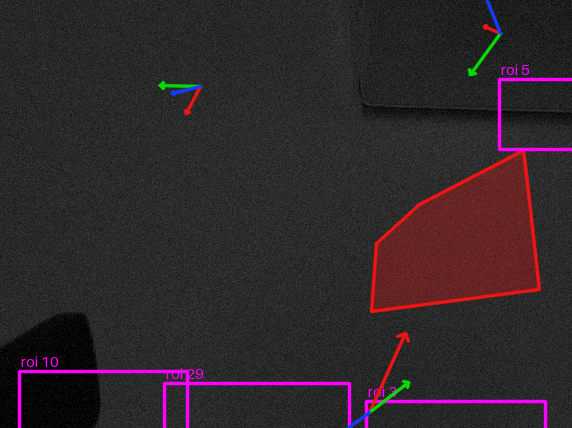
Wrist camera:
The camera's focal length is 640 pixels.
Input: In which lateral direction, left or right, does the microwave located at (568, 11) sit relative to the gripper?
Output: right
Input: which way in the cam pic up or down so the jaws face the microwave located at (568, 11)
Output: up
